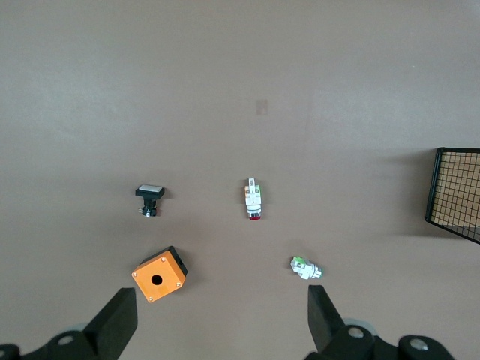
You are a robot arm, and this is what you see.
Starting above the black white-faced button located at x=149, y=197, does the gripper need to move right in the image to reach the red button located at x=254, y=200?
yes
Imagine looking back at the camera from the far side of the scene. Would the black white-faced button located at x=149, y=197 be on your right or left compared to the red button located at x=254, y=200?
right
